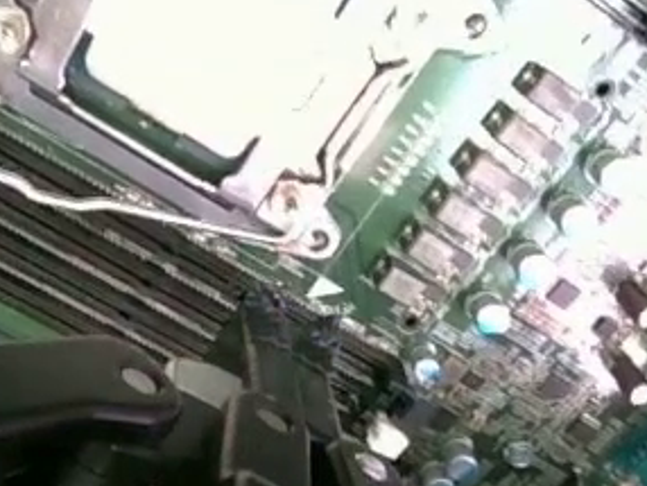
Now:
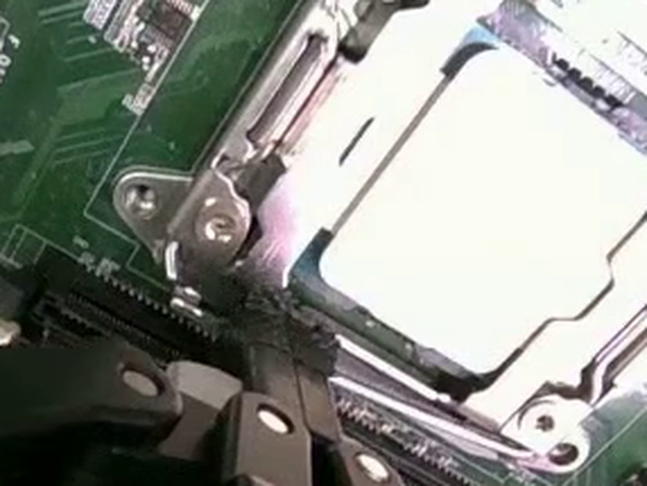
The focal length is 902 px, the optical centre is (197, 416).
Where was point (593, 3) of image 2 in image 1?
out of view
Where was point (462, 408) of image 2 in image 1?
[223, 194]
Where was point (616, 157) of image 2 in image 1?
out of view
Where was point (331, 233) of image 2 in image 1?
[92, 35]
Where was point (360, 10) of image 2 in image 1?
out of view
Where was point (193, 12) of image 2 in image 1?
out of view
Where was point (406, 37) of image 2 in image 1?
out of view
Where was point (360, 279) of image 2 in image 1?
[120, 75]
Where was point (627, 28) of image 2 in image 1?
out of view
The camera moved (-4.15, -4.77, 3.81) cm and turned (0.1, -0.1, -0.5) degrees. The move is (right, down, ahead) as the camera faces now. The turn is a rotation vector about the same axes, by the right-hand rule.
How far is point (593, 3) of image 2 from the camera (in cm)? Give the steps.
In image 1: out of view, so can't triangulate
Depth ≈ 12.7 cm
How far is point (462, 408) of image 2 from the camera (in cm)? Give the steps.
In image 1: (223, 194)
Lens distortion: small
Without the rotation = (223, 194) rotated by (-0.1, 0.1, 0.5) degrees = (226, 196)
Shift in x = 226 - 462 = -236 px
Pixels from centre = 226 - 197 = 29 px
Depth = (focal length · move right - pixels from centre · move ahead) / shift = (902 · (-4.15) - 29 · 3.81) / (-236) = (-3743.3 - 110.49) / (-236) = -3853.79 / (-236) = 16.3 cm
